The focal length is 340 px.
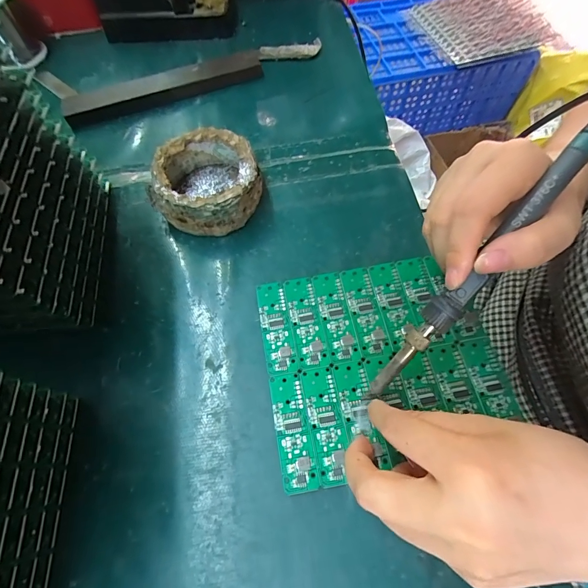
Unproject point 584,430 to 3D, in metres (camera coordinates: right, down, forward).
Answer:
(0.218, 0.102, 0.254)

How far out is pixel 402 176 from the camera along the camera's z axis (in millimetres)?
309

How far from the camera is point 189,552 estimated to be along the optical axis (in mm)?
193

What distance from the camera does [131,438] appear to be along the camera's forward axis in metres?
0.221

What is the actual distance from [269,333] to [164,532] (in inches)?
5.21

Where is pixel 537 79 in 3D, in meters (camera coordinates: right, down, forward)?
(0.690, -0.607, 0.956)

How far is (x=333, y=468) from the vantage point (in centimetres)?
19.9

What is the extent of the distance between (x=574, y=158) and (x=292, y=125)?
0.251 meters

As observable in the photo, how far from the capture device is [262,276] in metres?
0.271

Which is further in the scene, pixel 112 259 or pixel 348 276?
pixel 112 259

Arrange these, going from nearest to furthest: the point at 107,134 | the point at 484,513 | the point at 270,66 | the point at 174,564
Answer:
the point at 484,513 → the point at 174,564 → the point at 107,134 → the point at 270,66

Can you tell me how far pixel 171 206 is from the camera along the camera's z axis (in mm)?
261

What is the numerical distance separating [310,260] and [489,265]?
136mm

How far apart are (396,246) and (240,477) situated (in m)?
0.206

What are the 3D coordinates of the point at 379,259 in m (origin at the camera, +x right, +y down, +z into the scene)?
(0.069, -0.028, 0.273)

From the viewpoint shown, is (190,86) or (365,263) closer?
(365,263)

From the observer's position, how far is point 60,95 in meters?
0.373

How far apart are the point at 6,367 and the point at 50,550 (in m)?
0.116

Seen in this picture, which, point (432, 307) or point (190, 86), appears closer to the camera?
point (432, 307)

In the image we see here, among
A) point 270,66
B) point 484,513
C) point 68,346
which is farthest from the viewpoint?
point 270,66

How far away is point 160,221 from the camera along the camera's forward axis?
294mm

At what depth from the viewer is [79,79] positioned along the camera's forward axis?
0.384 metres

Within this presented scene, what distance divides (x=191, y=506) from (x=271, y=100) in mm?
372
